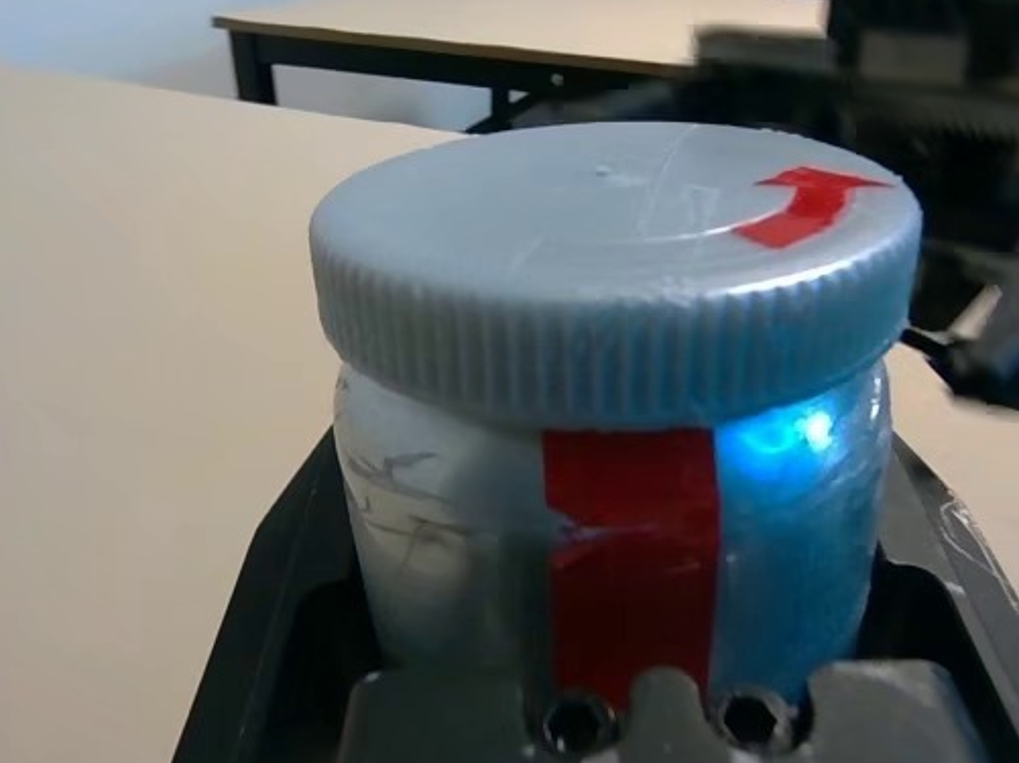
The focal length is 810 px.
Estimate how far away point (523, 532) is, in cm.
6.7
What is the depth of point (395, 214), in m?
0.076
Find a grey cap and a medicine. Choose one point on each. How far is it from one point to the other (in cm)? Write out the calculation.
Grey cap: at (601, 273), depth ≈ 6.2 cm
Medicine: at (615, 334), depth ≈ 6.0 cm
Gap in the image plane ≈ 0.5 cm
Depth gap = 6.2 - 6.0 = 0.2 cm
Total distance = √(gap in the image plane² + depth gap²) = √(0.5² + 0.2²) = 0.5 cm
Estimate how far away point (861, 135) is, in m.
0.170
